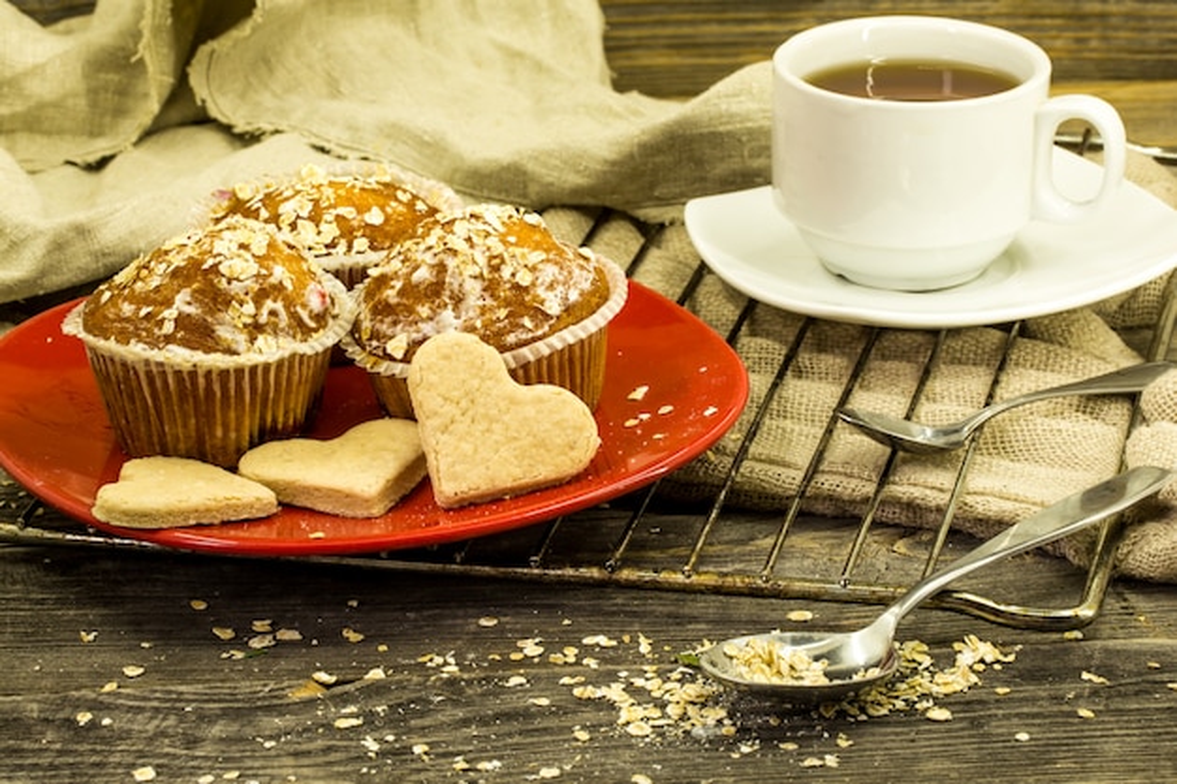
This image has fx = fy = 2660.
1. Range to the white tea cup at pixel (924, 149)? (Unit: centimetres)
73.9
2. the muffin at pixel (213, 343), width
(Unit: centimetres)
6.9
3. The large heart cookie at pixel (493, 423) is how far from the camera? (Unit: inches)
26.3
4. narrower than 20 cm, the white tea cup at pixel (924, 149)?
Yes.
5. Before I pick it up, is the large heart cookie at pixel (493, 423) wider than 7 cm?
No.
